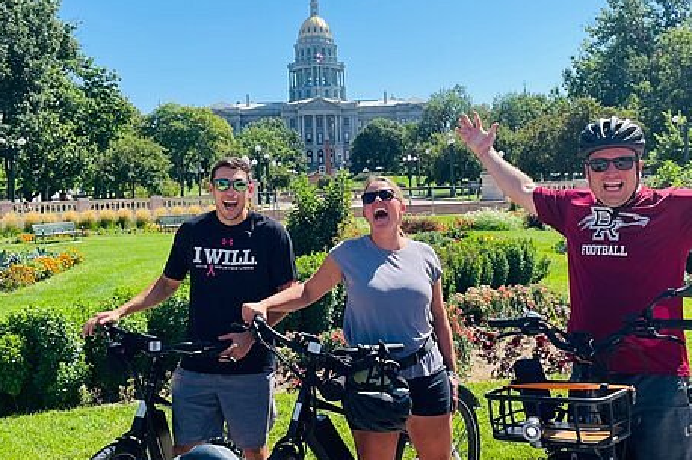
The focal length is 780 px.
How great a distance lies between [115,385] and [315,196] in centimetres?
705

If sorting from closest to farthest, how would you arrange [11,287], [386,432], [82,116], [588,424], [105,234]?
[588,424] < [386,432] < [11,287] < [105,234] < [82,116]

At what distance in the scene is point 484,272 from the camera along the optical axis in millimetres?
11936

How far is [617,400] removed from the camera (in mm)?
2783

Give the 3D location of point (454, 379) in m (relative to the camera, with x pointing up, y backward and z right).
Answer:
(-0.70, -3.70, 0.51)

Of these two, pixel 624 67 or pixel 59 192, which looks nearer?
pixel 59 192

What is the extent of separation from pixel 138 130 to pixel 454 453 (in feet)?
244

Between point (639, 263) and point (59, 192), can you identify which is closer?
point (639, 263)

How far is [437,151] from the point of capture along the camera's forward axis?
67797 mm

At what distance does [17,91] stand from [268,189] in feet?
92.4

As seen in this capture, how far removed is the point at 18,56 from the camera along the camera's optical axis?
129 feet

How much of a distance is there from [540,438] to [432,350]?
0.92 metres

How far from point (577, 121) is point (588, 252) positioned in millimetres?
47087

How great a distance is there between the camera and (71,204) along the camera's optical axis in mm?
39716

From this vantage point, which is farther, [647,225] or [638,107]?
[638,107]

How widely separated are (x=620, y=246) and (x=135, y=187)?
56.5m

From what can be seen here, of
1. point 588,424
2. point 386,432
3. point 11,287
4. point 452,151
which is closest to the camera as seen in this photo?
point 588,424

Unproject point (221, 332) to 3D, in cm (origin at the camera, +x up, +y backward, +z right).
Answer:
(-51, -390, -61)

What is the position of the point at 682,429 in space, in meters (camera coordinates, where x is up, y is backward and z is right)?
(-0.76, -2.98, 1.28)

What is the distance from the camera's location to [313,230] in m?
13.6

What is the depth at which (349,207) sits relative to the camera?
14.1 meters

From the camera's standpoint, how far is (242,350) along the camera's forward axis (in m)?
3.60

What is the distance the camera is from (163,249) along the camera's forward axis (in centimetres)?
2337
